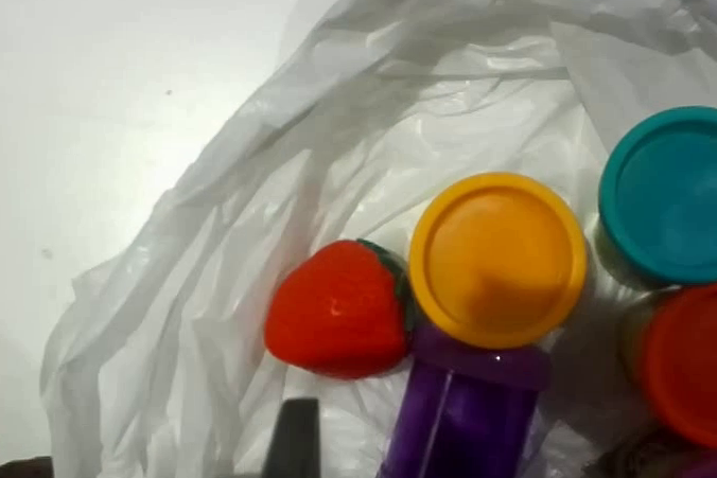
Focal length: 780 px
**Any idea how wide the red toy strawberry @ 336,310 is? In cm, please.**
4.3 cm

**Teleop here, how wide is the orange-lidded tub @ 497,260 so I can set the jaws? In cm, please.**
5.1 cm

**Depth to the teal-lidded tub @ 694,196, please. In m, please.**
0.225 m

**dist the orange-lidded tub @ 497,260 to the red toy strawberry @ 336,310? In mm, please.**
52 mm

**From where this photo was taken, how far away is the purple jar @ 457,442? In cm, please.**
24.4 cm

